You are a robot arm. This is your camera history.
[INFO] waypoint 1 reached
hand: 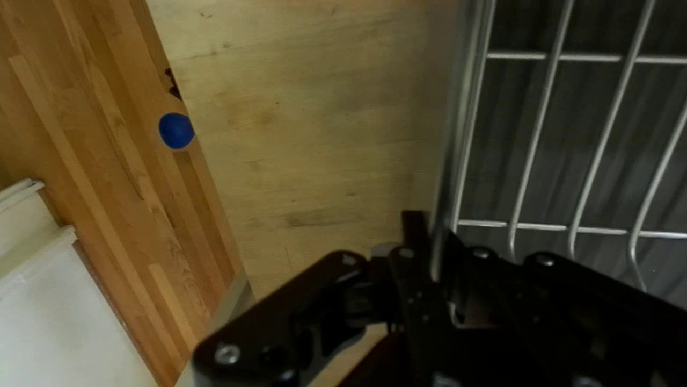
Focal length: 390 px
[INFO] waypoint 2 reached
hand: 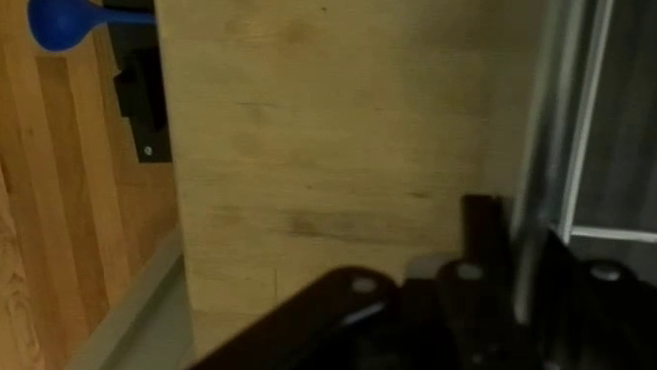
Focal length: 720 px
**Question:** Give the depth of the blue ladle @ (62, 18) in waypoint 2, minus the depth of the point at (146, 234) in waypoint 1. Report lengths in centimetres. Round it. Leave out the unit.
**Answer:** -53

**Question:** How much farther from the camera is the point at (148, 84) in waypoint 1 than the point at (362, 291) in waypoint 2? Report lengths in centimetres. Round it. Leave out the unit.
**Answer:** 106

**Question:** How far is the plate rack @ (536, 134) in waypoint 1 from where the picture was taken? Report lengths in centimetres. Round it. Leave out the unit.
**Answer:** 20

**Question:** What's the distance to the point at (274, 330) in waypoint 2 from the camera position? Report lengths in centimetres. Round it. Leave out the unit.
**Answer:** 11

